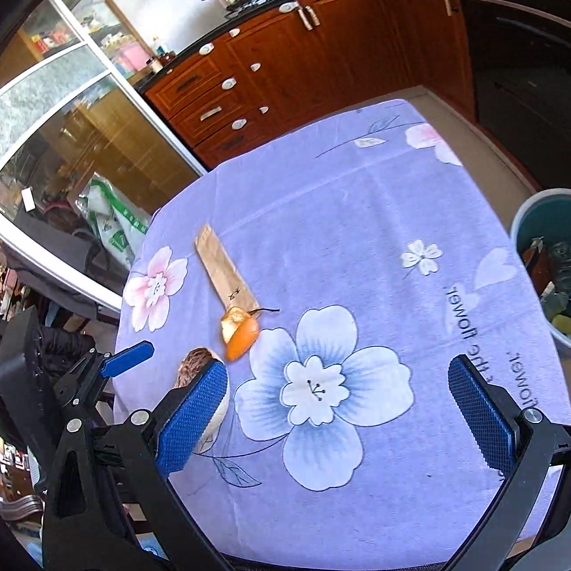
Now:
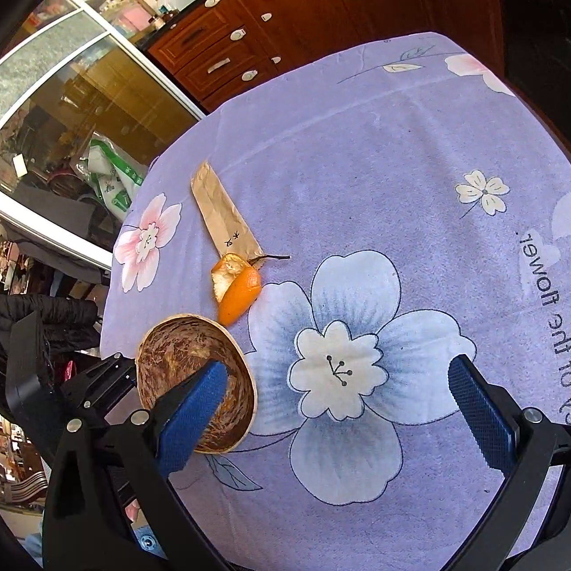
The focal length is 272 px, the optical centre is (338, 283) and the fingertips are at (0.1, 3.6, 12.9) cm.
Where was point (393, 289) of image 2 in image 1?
[352, 333]
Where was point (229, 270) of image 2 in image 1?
[234, 319]
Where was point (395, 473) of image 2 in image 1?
[359, 463]
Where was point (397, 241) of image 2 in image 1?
[356, 298]
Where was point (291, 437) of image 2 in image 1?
[283, 440]
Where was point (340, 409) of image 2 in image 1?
[318, 417]
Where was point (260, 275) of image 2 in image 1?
[257, 323]
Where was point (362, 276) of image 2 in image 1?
[331, 324]
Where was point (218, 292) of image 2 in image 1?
[226, 336]
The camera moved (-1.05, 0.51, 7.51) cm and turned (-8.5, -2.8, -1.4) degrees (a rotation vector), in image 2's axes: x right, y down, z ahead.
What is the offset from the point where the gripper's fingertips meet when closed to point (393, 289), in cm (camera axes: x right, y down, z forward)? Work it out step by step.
In image 1: (352, 333)
Lens distortion: small
Corrected for the turn = (352, 333) rotated by (8.5, 2.8, 1.4) degrees = (364, 293)
Disparity in x = 364 - 393 = -29 px
Pixels from centre = 364 - 338 = 26 px
Depth = (focal length * move right - pixels from centre * move ahead) / disparity = (272 * (-1.05) - 26 * 7.51) / (-29) = (-285.6 - 195.26) / (-29) = -480.86 / (-29) = 16.6 cm
Right of the camera = (x - centre x) * depth / focal length = (393 - 338) * 16.6 / 272 = 3.4 cm
Down from the camera = (y - centre y) * depth / focal length = (289 - 283) * 16.6 / 272 = 0.4 cm
From the fingertips = (right, down, depth) - fingertips = (3.4, 0.4, 16.6) - (0.1, 3.6, 12.9) = (3.3, -3.2, 3.7) cm
Is that point where the fingertips would close? no
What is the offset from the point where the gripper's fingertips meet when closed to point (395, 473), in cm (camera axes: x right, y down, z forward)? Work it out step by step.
In image 1: (359, 463)
Lens distortion: large, but it mostly cancels out here
Corrected for the turn = (359, 463) rotated by (8.5, 2.8, 1.4) degrees = (367, 411)
Disparity in y = 411 - 473 = -62 px
Pixels from centre = 411 - 283 = 128 px
Depth = (focal length * move down - pixels from centre * move ahead) / disparity = (272 * 0.51 - 128 * 7.51) / (-62) = (138.72 - 961.28) / (-62) = -822.56 / (-62) = 13.3 cm
Right of the camera ~ 3.5 cm
Down from the camera ~ 11.6 cm
From the fingertips = (right, down, depth) - fingertips = (3.5, 11.6, 13.3) - (0.1, 3.6, 12.9) = (3.4, 8.0, 0.4) cm
Is that point where the fingertips would close? no
